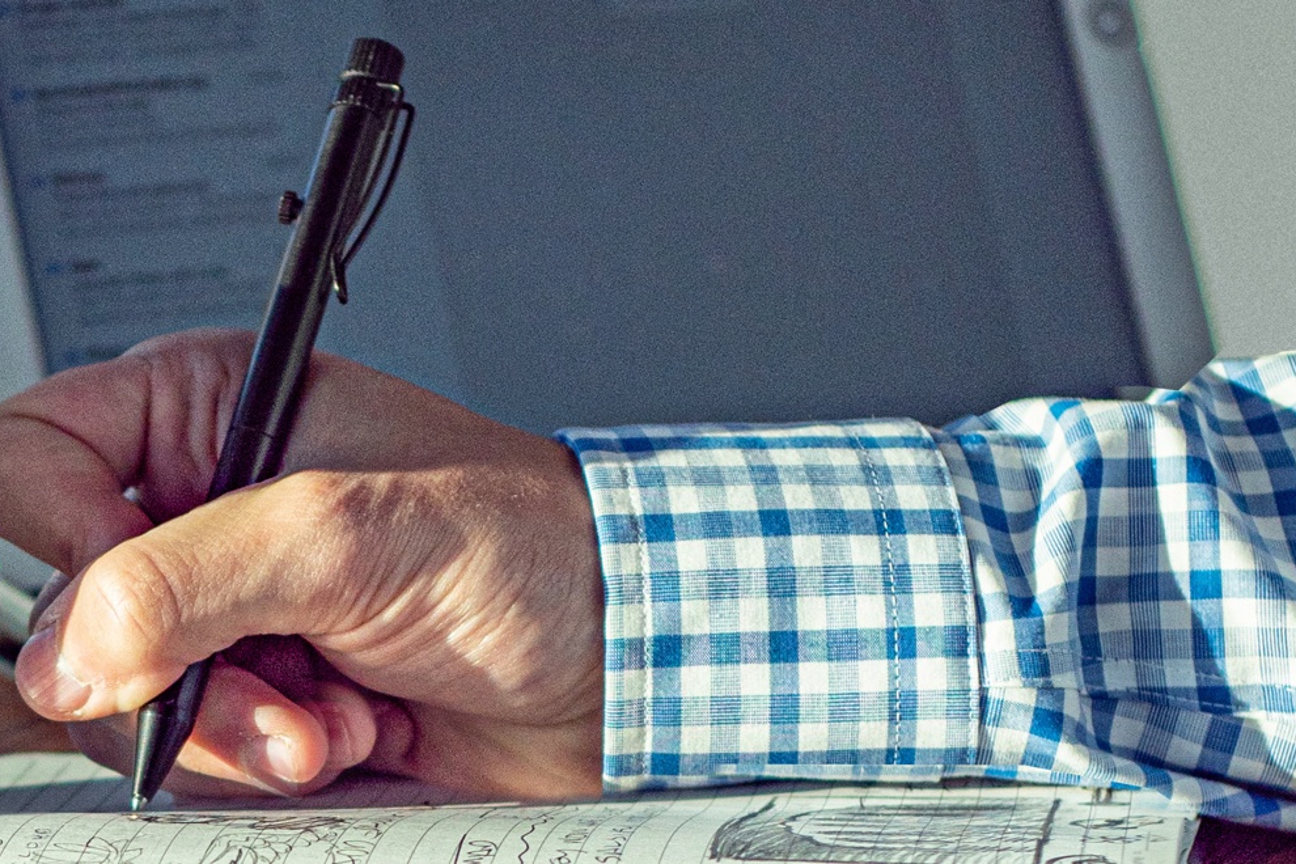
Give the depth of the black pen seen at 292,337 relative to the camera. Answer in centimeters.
32.3 cm.

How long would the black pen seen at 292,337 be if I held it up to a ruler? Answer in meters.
Probably 0.116 m.

